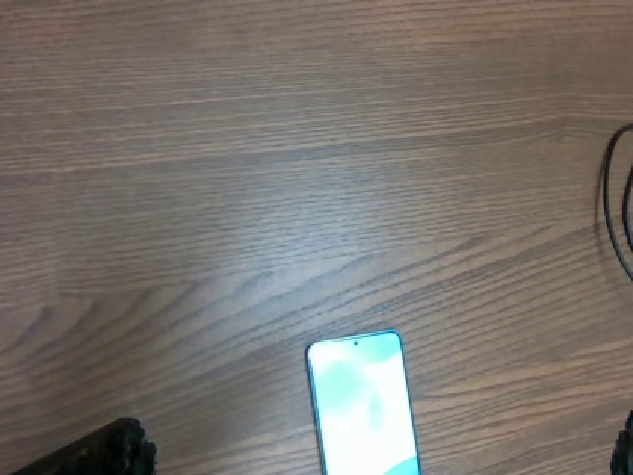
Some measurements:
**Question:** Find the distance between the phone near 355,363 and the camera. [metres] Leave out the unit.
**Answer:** 0.379

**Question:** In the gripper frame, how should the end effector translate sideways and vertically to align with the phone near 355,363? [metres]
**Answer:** left 0.026, down 0.157

